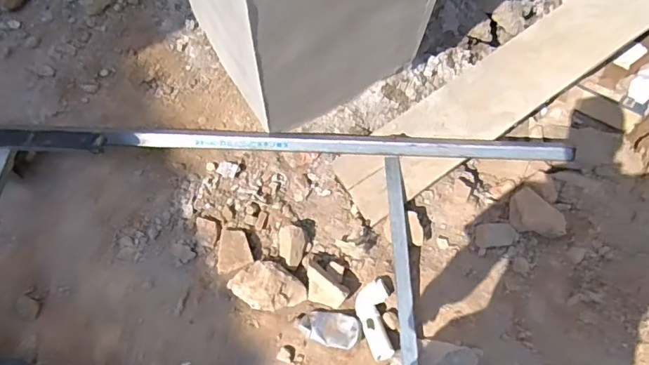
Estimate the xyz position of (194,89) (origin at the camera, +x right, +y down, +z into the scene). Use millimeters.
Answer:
(-410, -293, 1536)

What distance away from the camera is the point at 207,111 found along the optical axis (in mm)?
1519

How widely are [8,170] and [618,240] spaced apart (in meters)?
1.630

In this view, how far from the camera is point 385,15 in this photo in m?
1.227

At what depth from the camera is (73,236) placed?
1333mm

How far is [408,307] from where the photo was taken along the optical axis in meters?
1.230

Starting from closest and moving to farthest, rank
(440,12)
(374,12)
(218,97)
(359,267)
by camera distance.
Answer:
(374,12)
(359,267)
(218,97)
(440,12)

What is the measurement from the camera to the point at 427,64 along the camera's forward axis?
5.374 ft

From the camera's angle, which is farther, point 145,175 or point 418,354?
point 145,175

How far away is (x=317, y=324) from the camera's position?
1238 mm

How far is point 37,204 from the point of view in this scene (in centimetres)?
136.6

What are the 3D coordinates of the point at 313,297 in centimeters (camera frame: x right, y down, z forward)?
(-2.8, 29.3, 124.0)

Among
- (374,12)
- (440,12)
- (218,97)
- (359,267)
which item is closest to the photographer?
(374,12)

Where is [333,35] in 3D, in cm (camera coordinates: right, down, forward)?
(2.3, -35.7, 118.6)

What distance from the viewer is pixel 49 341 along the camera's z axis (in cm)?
124.4

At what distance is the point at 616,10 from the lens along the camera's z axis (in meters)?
1.503

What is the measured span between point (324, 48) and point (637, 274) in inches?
39.34

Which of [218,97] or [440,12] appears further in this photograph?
[440,12]

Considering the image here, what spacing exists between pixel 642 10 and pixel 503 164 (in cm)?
63.3

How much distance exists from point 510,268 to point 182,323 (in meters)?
0.887

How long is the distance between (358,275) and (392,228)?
0.518ft

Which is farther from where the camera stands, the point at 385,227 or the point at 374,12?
the point at 385,227

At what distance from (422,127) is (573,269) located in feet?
1.853
